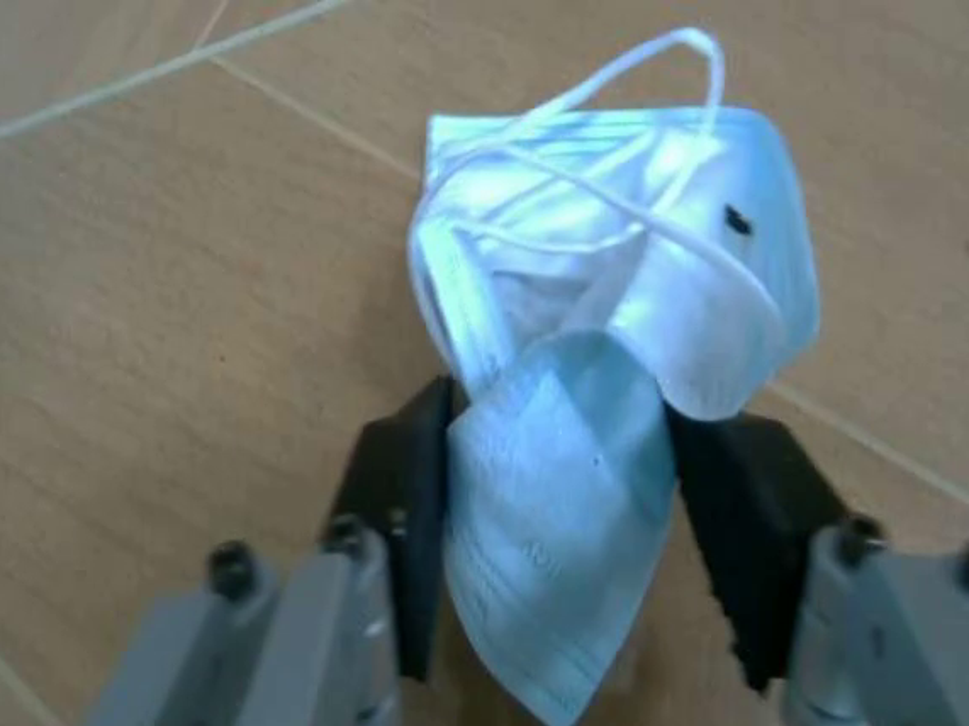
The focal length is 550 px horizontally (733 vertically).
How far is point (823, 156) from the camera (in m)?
0.167
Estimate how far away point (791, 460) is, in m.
0.098
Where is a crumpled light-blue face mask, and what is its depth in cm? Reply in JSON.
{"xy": [593, 287], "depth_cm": 13.4}
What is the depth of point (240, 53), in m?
0.197
